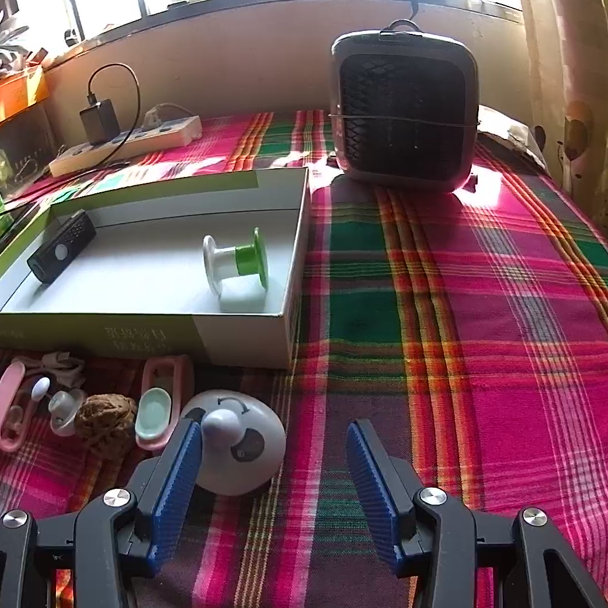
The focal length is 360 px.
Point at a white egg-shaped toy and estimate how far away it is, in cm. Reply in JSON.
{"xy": [242, 434], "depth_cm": 12.5}
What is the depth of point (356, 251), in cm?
21.8
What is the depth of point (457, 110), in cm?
19.4
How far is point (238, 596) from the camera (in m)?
0.10
